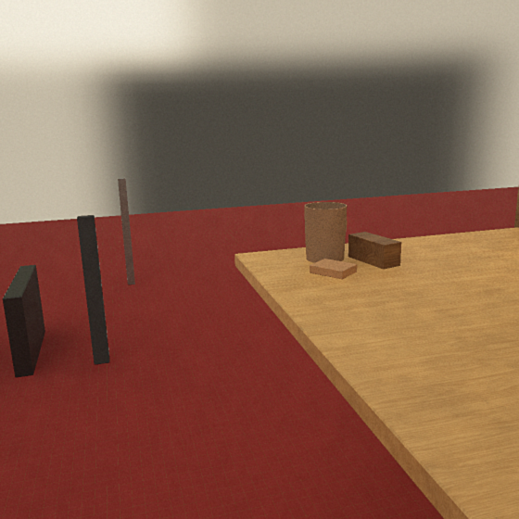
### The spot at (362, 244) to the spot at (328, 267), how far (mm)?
122 millimetres.

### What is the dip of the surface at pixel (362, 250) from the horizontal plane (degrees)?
90°.

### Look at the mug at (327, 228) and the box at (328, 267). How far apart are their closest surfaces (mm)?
16 millimetres.

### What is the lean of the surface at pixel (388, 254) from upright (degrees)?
0°.

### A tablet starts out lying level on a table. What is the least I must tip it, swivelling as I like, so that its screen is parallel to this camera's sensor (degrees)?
74°.

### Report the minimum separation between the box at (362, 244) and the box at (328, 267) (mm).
55 millimetres.

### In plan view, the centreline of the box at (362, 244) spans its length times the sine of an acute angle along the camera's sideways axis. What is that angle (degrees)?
29°.

